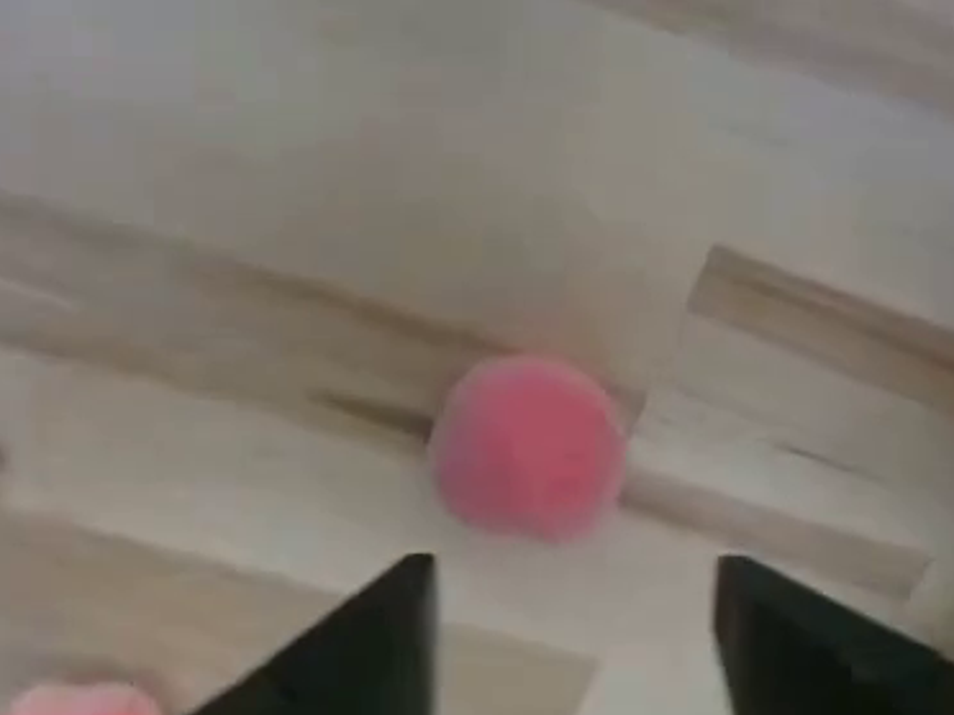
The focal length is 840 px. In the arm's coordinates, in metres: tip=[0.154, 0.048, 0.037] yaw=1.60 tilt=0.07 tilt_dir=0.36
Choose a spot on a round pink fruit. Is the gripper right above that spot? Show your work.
Round pink fruit: pixel (529, 449)
Spot straight below the gripper: (581, 490)
Error right in the image ≈ -0.008 m
Error up in the image ≈ 0.007 m
Image right, in the arm's axes = (cos(yaw), sin(yaw)) = (cos(1.60), sin(1.60)) = (-0.029, 1.000)
Image up, in the arm's axes = (-sin(yaw), cos(yaw)) = (-1.000, -0.029)
Move = error right × image right + error up × image up = -0.008 × (-0.029, 1.000) + 0.007 × (-1.000, -0.029) = (-0.007, -0.008) m
New position = tip + move = (0.154, 0.048) + (-0.007, -0.008) = (0.147, 0.040) m
Length of the move = √((-0.007)² + (-0.008)²) = 0.011 m
Lined up (within 0.02 m)? 0.011 < 0.02, so yes
